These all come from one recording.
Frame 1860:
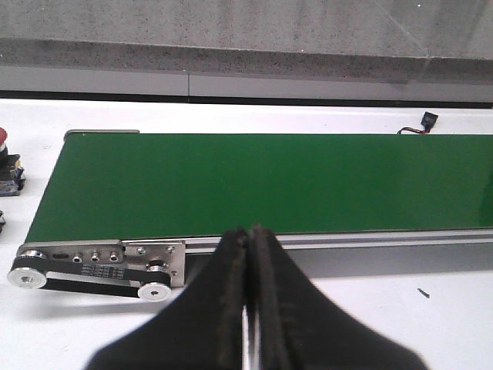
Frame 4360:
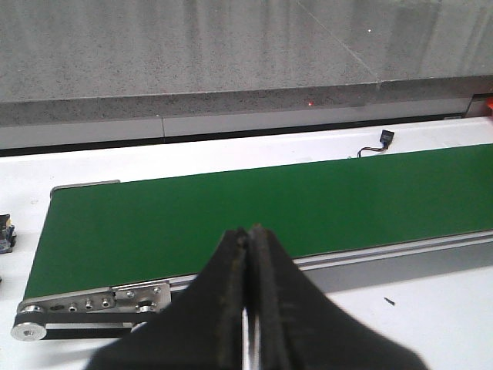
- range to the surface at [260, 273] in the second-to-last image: 90 mm
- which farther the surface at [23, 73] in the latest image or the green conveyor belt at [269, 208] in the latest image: The surface at [23, 73] in the latest image
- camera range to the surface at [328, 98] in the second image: 652 mm
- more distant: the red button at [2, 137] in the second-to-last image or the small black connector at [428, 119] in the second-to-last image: The small black connector
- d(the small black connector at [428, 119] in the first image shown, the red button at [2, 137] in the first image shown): 592 mm
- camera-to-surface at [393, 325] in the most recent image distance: 407 mm
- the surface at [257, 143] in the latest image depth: 662 mm
